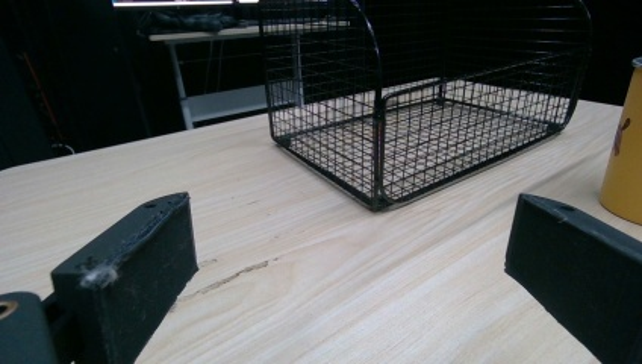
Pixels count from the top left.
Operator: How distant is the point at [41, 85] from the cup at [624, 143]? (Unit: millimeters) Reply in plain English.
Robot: Straight-line distance, the cup at [624, 143] to the point at [41, 85]: 2006 millimeters.
